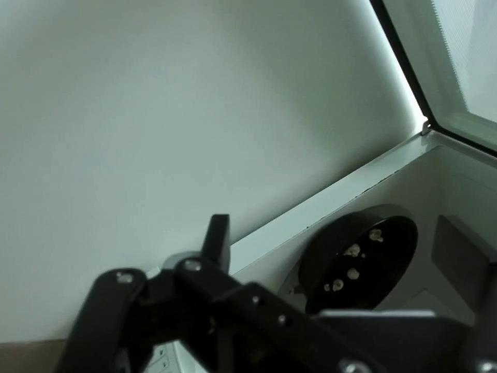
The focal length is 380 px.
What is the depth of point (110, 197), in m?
0.37
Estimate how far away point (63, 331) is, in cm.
41.6
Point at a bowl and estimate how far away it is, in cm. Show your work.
Pixel: (383, 264)
Endpoints: (298, 263), (414, 254)
Size in the image = √((414 − 298)² + (263 − 254)²) = 116 px
True size ≈ 15.9 cm
Distance from the camera = focal length × true size ÷ size in the image = 380 × 15.9 ÷ 116 = 52.1 cm
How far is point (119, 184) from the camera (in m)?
0.37
